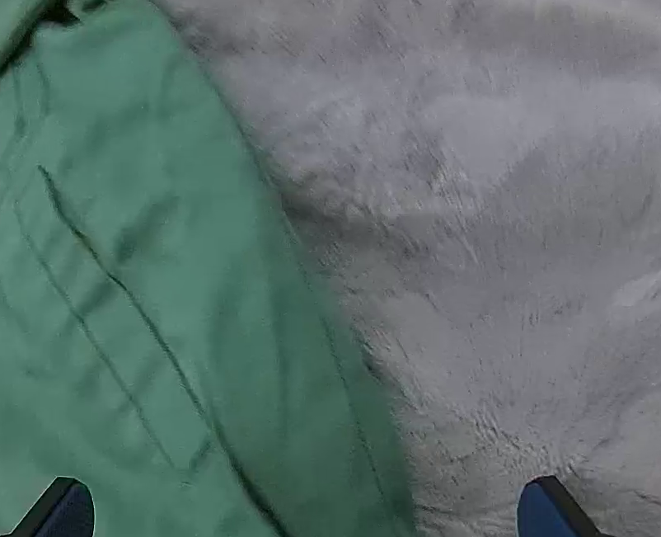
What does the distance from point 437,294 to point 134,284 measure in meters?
0.097

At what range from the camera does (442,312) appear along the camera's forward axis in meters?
0.131

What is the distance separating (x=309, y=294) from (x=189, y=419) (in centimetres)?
5.3

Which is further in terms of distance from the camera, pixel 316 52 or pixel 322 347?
pixel 316 52

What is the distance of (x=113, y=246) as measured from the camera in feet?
0.551

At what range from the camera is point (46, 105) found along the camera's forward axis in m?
0.206

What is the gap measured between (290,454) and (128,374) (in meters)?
0.064

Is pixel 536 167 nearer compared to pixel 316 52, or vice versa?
pixel 536 167

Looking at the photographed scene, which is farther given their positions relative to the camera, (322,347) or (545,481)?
(322,347)

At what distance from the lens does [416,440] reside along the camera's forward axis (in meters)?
0.124

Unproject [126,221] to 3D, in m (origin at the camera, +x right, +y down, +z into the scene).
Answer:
(-0.071, -0.018, 0.167)

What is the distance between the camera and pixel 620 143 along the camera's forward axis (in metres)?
0.125

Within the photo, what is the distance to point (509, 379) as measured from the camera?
0.404 feet

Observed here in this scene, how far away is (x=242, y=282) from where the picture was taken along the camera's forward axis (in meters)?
0.141

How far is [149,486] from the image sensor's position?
14.6 centimetres

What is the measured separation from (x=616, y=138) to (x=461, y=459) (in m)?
0.100

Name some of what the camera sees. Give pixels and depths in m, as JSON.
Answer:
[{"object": "blanket", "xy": [606, 147], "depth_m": 0.126}]

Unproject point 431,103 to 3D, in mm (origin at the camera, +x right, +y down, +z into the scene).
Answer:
(30, -50, 146)
